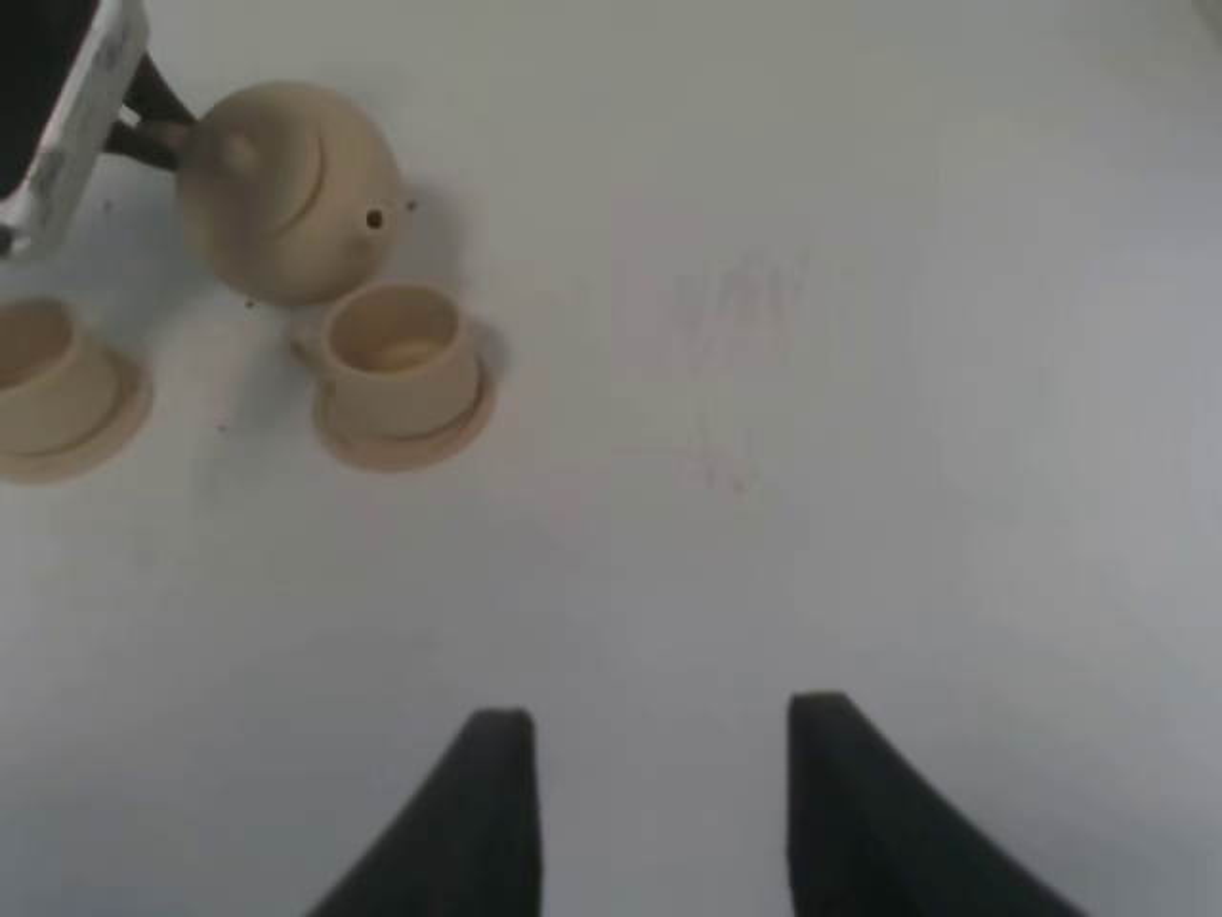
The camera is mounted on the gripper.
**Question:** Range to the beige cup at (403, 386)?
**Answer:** 44.1 centimeters

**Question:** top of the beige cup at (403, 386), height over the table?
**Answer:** 4.6 centimeters

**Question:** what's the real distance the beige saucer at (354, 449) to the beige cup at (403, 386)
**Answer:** 4.7 centimeters

